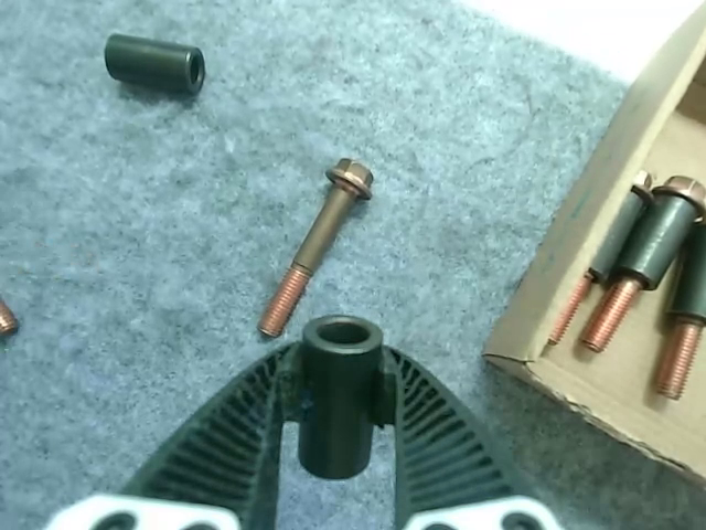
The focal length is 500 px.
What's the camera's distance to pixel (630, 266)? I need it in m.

Around 0.187 m

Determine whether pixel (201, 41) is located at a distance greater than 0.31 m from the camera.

No

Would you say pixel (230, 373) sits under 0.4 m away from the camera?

Yes

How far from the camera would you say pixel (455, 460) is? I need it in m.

Around 0.087 m

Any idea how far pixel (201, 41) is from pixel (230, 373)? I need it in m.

Around 0.141 m

